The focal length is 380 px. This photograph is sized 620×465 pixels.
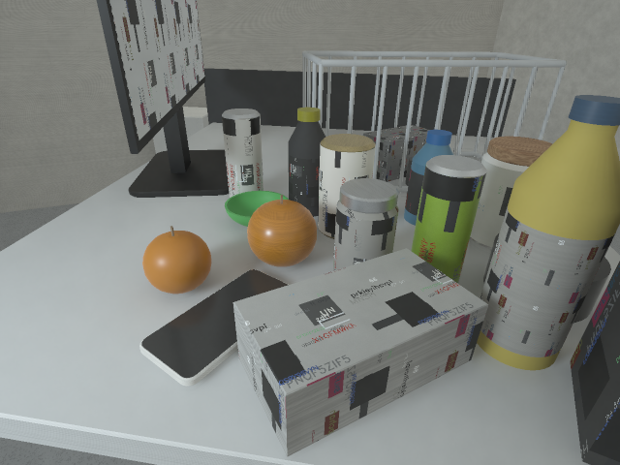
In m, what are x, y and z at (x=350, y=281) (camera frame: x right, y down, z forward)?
(0.033, 0.040, 0.306)

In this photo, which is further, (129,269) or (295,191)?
(295,191)

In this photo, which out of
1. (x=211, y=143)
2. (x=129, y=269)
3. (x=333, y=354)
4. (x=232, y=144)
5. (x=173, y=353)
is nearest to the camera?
(x=333, y=354)

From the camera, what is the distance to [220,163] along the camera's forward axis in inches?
27.91

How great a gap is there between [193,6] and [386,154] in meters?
0.491

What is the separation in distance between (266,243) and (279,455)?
0.200 metres

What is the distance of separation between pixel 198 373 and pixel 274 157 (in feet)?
1.817

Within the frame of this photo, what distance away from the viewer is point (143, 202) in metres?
0.574

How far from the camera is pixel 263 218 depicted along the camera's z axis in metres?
0.395

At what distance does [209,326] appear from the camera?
0.332 m

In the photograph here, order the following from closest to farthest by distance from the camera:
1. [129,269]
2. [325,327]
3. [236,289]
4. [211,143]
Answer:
[325,327] → [236,289] → [129,269] → [211,143]

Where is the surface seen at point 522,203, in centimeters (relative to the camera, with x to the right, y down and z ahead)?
(14.9, -2.0, 26.4)

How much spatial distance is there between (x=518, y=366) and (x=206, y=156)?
0.630m

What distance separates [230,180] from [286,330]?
0.347 m

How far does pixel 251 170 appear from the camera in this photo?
0.542 meters

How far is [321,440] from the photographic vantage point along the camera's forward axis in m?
0.252

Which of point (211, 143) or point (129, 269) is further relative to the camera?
point (211, 143)

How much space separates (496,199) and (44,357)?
1.560 ft

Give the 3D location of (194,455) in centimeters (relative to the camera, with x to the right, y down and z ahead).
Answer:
(-7.7, 14.9, 25.1)

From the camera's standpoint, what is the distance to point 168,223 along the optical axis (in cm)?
51.8

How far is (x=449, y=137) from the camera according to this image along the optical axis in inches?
18.64

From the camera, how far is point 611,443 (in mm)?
226
